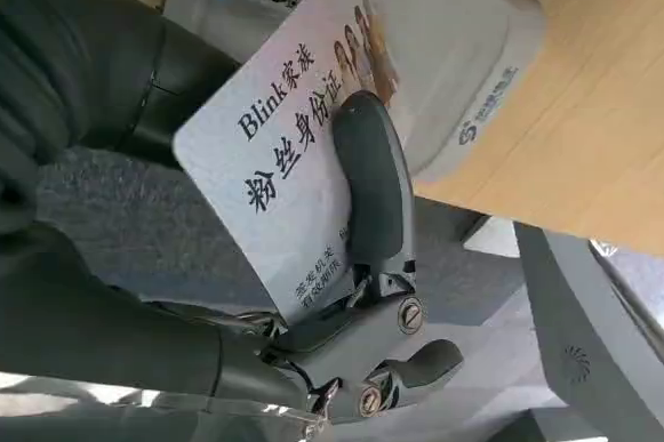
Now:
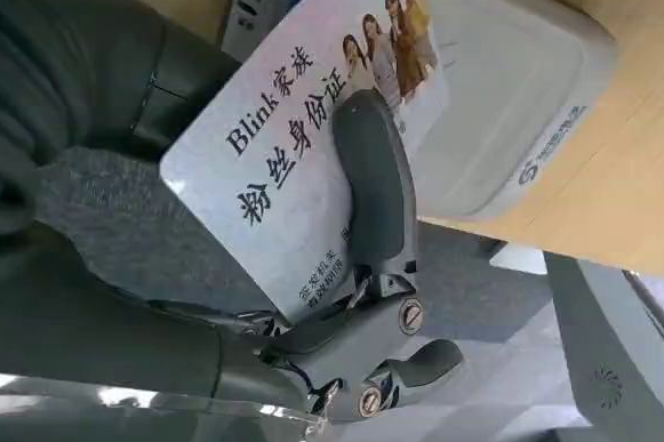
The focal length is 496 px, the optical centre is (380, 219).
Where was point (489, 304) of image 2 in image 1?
[465, 287]
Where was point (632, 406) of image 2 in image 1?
[600, 381]
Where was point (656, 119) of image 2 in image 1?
[594, 86]
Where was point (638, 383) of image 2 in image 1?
[605, 359]
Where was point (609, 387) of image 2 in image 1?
[578, 364]
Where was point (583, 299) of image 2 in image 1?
[554, 280]
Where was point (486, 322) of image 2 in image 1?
[462, 305]
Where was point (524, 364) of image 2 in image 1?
[499, 347]
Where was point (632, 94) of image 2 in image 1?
[569, 61]
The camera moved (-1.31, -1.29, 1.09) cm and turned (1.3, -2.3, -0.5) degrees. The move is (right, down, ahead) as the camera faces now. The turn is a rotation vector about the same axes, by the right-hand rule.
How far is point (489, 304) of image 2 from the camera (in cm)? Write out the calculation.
Same point in image 1: (465, 287)
Lens distortion: small
Corrected for the turn = (465, 287) rotated by (-1.3, 2.3, 0.5) degrees = (485, 300)
Shift in x = 485 - 489 = -4 px, too small to triangulate
Estimated depth ≈ 175.9 cm
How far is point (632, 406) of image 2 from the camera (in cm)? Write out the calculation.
Same point in image 1: (600, 381)
Lens distortion: small
Corrected for the turn = (600, 381) rotated by (-1.3, 2.3, 0.5) degrees = (625, 399)
Shift in x = 625 - 632 = -7 px, too small to triangulate
Estimated depth ≈ 107.4 cm
